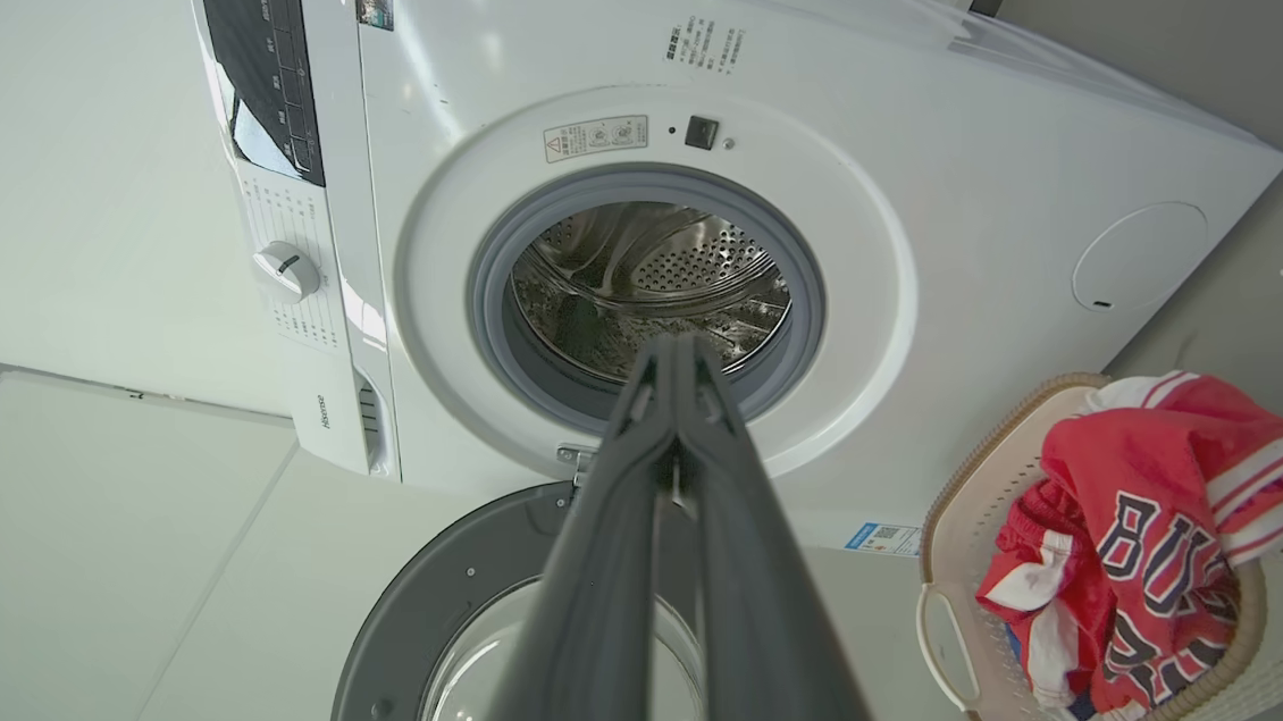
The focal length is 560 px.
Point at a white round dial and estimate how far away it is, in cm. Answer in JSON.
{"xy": [286, 273], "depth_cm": 48.9}
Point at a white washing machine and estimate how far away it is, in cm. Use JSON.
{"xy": [598, 134], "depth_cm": 42.6}
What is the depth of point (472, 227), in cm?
47.7
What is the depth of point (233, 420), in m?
1.347
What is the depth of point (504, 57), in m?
0.374
